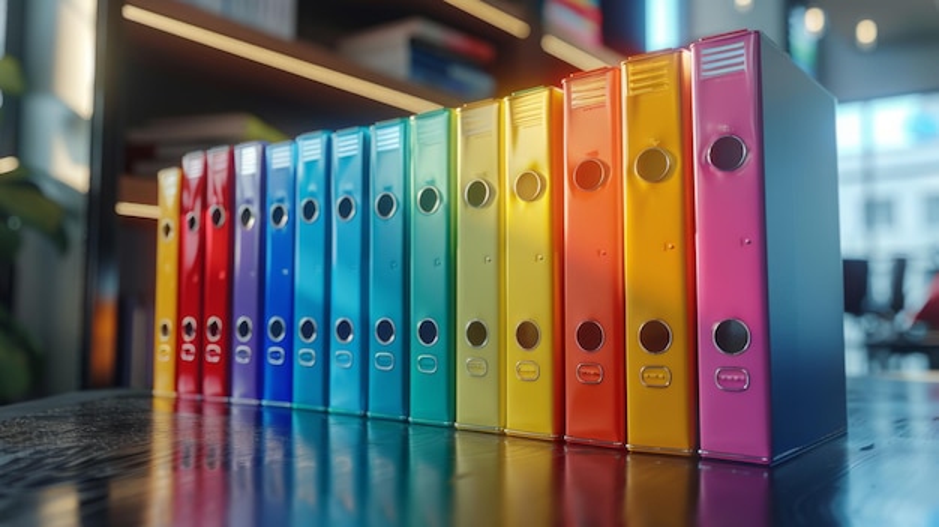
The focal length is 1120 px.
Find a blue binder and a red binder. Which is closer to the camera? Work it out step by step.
Blue binder: pixel (389, 269), depth ≈ 112.3 cm
Red binder: pixel (218, 272), depth ≈ 128.1 cm
Depths: 112.3 < 128.1
Closer: blue binder
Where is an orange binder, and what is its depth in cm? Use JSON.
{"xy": [659, 254], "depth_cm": 96.2}
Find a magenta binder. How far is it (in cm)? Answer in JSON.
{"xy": [764, 254], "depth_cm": 91.5}
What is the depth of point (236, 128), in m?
1.736
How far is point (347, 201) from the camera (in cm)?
117.1
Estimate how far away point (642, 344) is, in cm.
96.5
